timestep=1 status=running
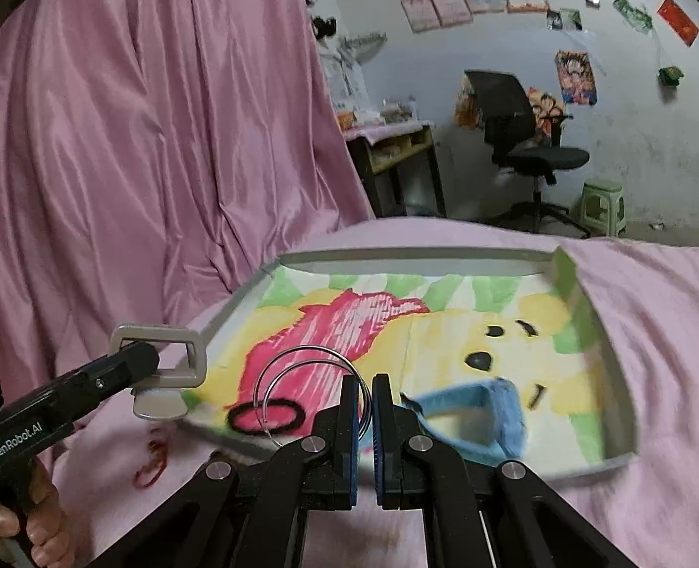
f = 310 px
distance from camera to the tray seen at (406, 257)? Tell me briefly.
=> 13.6 inches from the camera.
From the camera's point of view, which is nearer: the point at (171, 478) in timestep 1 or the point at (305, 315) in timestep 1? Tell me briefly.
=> The point at (171, 478) in timestep 1, I think.
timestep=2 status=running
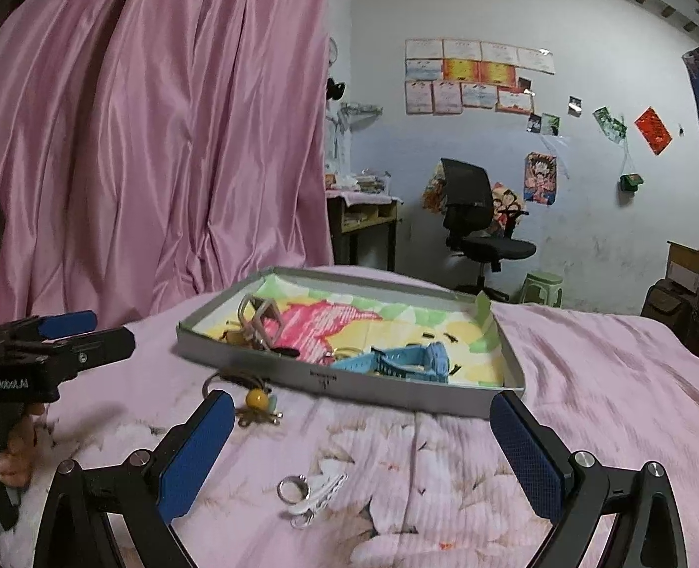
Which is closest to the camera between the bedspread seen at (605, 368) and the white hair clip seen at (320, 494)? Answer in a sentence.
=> The white hair clip is nearer.
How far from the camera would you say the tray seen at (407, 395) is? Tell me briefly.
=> 9.4 inches or so.
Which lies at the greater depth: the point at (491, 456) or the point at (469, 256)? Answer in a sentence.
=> The point at (469, 256) sits farther back.
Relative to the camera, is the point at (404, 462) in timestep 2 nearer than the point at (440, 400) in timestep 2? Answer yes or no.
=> yes
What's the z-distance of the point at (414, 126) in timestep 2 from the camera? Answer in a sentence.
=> The camera is 77.3 inches from the point at (414, 126) in timestep 2.
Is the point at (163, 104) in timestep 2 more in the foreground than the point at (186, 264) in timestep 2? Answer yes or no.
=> yes
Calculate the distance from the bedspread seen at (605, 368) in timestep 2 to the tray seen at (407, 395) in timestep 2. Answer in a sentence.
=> The distance is about 11.3 inches.
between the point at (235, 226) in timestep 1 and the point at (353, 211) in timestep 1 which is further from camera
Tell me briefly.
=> The point at (353, 211) in timestep 1.
